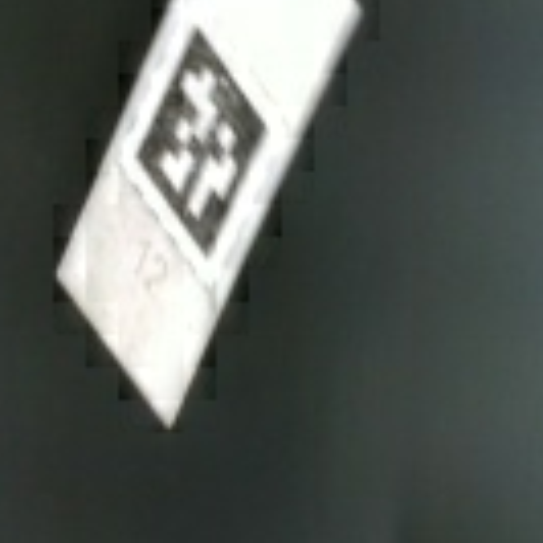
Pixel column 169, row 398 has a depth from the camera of 13.4 cm.
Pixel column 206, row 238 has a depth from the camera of 13.3 cm.
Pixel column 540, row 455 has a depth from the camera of 16.6 cm.
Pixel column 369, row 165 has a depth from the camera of 16.3 cm.
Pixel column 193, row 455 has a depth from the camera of 16.4 cm.
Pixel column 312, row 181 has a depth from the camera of 16.2 cm.
